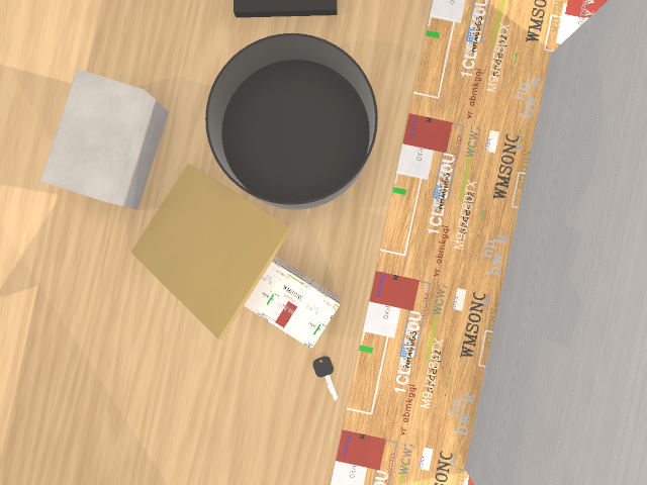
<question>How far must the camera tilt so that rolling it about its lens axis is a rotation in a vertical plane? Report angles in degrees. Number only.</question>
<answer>89</answer>
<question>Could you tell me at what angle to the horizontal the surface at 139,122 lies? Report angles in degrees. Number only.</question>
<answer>89</answer>
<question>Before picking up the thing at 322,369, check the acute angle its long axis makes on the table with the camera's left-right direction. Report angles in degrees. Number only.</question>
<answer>69</answer>
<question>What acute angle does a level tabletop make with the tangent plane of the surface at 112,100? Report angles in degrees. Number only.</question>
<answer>0</answer>
